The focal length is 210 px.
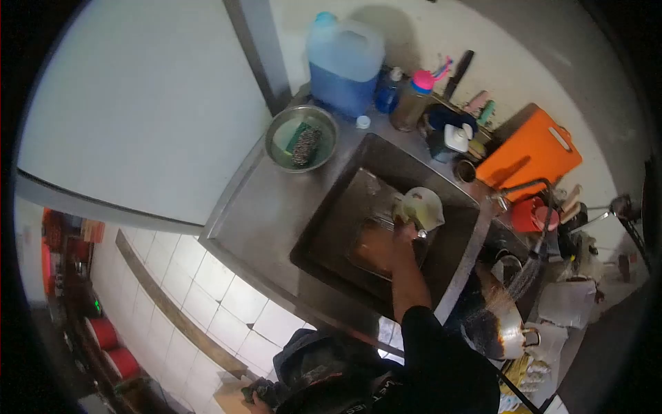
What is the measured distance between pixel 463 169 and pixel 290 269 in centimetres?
60.6

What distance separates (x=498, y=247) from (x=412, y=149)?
561mm

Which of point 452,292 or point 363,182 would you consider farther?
point 363,182

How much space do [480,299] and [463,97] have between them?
601 mm

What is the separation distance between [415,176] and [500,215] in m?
0.345

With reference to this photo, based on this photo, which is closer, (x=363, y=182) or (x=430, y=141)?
(x=430, y=141)

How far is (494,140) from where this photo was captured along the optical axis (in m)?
0.501

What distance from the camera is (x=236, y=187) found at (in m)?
0.562

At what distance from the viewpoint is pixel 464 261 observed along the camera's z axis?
55.4 centimetres

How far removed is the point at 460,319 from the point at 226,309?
1.476m

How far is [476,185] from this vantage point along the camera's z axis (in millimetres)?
593

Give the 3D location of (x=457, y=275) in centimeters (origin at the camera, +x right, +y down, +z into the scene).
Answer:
(36.9, 20.6, 55.0)

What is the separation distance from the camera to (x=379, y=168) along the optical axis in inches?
30.77

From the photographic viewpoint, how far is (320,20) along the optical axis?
1.120 feet

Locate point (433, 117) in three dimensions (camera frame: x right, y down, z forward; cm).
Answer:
(28.7, -27.2, 54.5)

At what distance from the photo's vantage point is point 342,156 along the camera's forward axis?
59.6cm

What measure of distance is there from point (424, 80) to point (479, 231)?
490 millimetres

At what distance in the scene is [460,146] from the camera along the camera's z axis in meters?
0.487

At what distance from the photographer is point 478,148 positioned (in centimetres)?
54.0

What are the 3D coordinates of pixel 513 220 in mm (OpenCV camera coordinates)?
(609, 41, 543)
